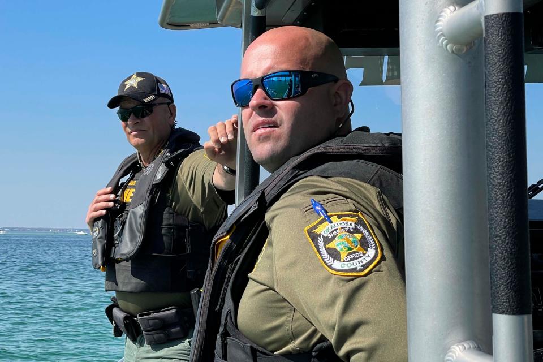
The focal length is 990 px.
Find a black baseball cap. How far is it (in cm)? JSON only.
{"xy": [141, 89], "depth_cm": 289.2}
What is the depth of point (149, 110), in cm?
288.2
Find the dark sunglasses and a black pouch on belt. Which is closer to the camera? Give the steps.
Dark sunglasses: pixel (279, 85), depth: about 168.6 cm
Black pouch on belt: pixel (166, 324), depth: about 264.1 cm
Comparison: 168.6 < 264.1
Closer: dark sunglasses
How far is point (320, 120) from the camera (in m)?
1.71
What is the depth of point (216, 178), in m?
2.55
